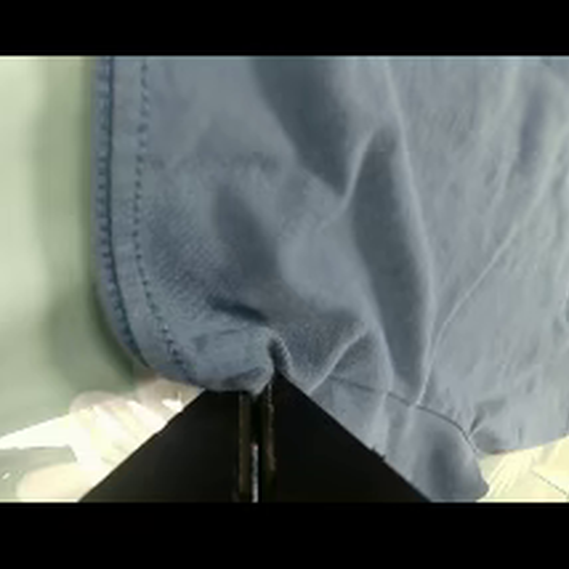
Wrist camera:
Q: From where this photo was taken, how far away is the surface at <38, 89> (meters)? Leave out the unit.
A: 0.100
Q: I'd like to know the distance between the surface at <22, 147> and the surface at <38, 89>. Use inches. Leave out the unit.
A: 0.4
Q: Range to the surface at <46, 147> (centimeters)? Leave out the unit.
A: 10.4
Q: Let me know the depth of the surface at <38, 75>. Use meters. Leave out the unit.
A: 0.099
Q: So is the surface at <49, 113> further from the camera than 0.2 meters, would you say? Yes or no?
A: No
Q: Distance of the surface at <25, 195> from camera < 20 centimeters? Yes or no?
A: Yes
